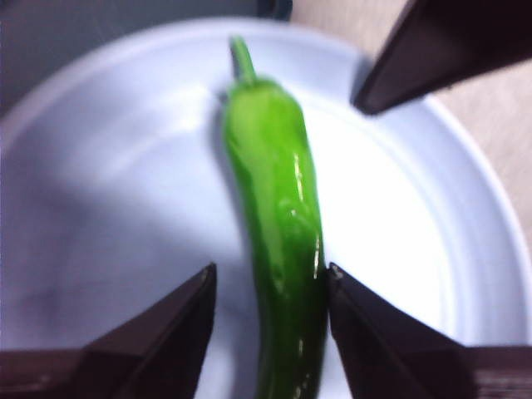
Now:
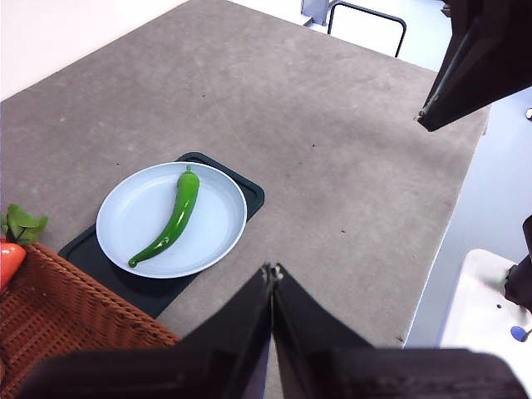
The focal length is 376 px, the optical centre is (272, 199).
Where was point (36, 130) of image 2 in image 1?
out of view
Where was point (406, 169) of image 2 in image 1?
out of view
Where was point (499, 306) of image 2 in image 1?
out of view
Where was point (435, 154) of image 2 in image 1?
out of view
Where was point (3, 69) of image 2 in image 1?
out of view
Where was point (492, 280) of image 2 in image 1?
out of view
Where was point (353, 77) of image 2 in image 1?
out of view
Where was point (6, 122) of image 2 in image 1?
out of view
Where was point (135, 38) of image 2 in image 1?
out of view
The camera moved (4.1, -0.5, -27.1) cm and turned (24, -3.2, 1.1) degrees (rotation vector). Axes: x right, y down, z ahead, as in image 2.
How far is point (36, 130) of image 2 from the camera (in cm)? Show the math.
Match in image 1: out of view, so can't triangulate
Depth by eye: about 65.1 cm
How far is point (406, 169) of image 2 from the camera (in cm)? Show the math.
Match in image 1: out of view, so can't triangulate
Depth by eye: about 64.3 cm
